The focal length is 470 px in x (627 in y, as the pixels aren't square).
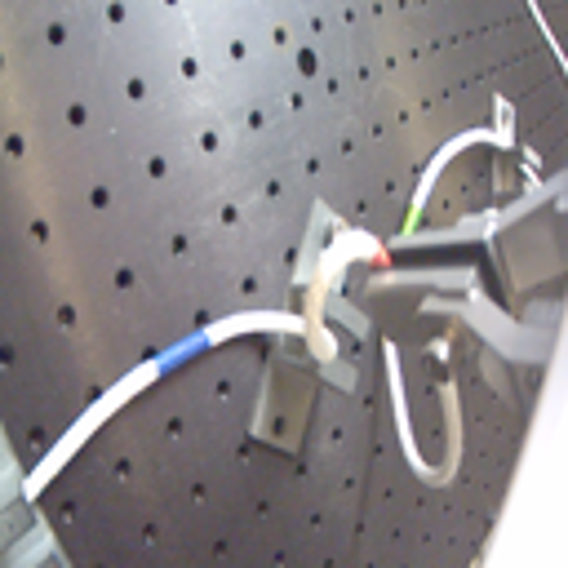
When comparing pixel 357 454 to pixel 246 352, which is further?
pixel 357 454

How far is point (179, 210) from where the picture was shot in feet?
0.587

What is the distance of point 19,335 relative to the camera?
14.3cm

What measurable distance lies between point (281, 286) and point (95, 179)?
0.293 ft

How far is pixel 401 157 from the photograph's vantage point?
25.6 cm

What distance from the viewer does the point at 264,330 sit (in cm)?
20.3

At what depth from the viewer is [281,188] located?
208 mm

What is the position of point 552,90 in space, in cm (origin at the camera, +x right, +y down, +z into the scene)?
(26.1, -14.6, 39.6)

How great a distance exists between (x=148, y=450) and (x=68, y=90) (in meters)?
0.107

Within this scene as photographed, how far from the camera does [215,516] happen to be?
0.192m

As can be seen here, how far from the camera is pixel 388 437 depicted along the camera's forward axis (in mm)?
256

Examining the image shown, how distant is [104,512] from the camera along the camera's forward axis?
163mm

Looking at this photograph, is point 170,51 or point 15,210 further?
point 170,51

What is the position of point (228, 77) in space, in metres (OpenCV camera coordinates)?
(-0.025, -0.067, 0.189)

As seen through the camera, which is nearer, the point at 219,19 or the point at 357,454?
the point at 219,19

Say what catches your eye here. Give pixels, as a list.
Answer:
- blue band [184, 348]
- cable [317, 290]

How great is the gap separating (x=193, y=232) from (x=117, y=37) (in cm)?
6.6
